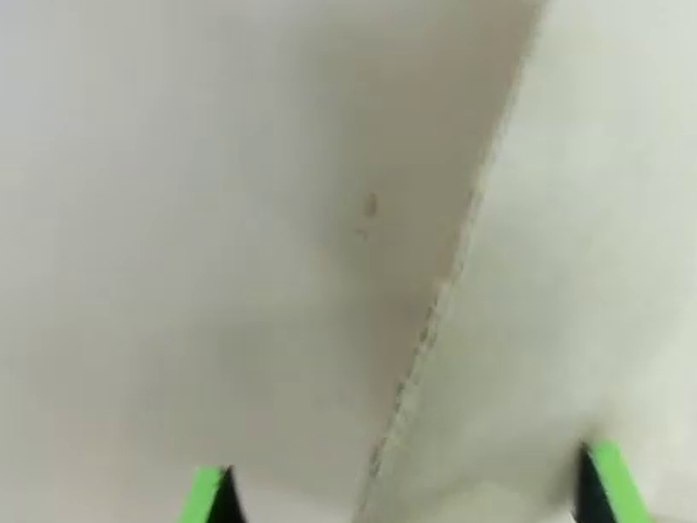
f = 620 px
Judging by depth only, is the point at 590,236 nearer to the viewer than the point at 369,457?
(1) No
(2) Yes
2
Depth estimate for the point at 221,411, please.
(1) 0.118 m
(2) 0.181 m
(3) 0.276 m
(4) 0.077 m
3
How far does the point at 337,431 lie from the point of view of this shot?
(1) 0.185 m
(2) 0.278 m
2
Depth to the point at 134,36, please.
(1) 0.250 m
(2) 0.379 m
1
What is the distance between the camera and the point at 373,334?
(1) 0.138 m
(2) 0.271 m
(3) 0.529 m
2
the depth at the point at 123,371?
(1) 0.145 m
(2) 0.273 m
2
